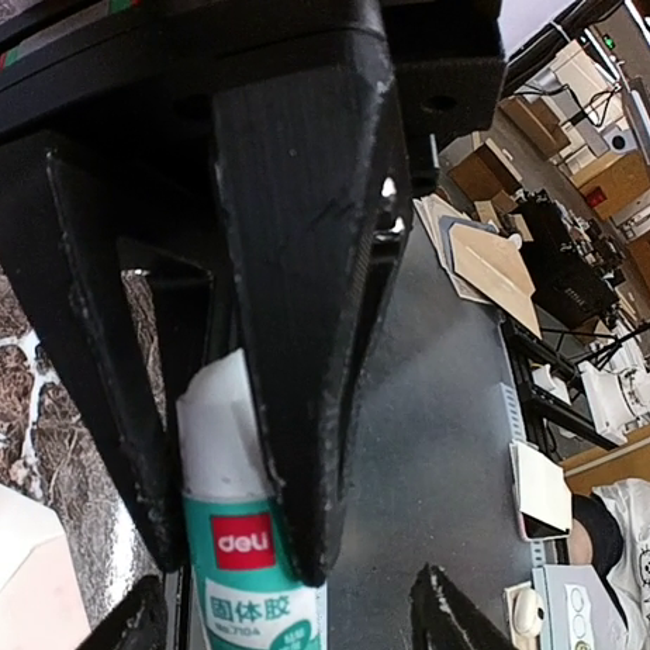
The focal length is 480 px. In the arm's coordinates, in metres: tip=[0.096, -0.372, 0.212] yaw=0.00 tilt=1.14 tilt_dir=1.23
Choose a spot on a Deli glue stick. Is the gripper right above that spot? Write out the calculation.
Deli glue stick: at (259, 593)
Where the gripper would land: (81, 604)
Offset right in the image ~ -0.018 m, ignoring height (the point only appears right of the landing spot because of the viewpoint)
Offset up in the image ~ -0.001 m
Image right, in the arm's axes = (cos(yaw), sin(yaw)) = (cos(0.00), sin(0.00)) = (1.000, 0.000)
Image up, in the arm's axes = (-sin(yaw), cos(yaw)) = (0.000, 1.000)
Move = offset right * image right + offset up * image up = -0.018 * (1.000, 0.000) + (-0.001) * (0.000, 1.000) = (-0.018, -0.001) m
New position = tip + move = (0.096, -0.372) + (-0.018, -0.001) = (0.078, -0.373) m
Distance to move = sqrt((-0.018)**2 + (-0.001)**2) = 0.018 m
Lined up (within 0.02 m)? 0.018 < 0.02, so yes
